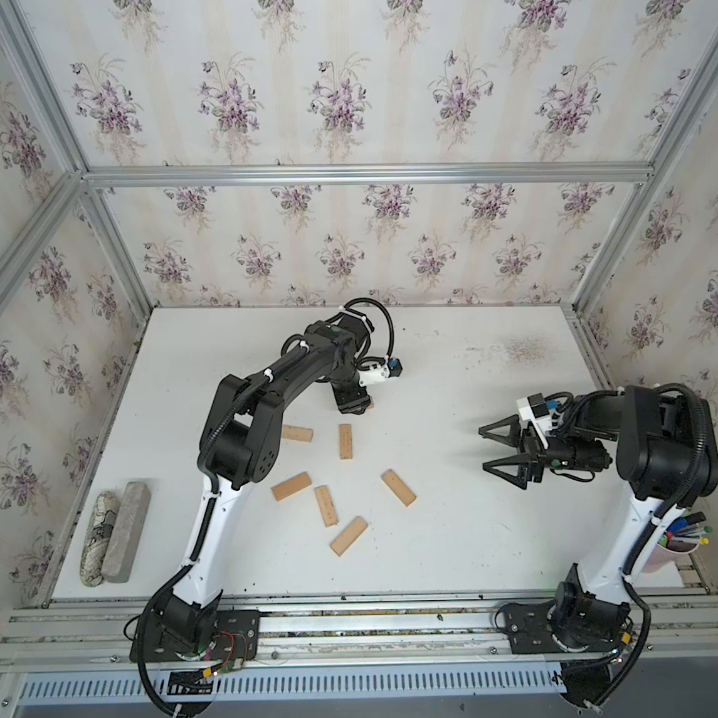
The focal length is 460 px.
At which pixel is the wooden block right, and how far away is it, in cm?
(397, 485), 91.3 cm
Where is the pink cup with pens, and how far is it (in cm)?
(682, 535), 76.6 cm
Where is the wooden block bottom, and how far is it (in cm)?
(342, 543), 83.7 cm
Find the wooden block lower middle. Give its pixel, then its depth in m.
(328, 511), 0.873 m
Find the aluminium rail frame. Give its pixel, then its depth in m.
(713, 633), 0.752 m
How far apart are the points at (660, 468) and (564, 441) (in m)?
0.27
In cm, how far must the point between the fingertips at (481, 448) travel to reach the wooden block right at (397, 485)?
18.5
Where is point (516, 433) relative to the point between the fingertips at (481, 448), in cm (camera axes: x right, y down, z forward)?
7.6, -2.2, 3.3
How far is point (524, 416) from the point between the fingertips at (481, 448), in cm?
10.8
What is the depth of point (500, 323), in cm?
122.1
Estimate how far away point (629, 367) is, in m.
1.10
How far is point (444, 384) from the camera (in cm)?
107.9
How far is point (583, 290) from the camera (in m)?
1.24
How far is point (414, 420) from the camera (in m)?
0.99
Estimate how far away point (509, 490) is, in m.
0.79
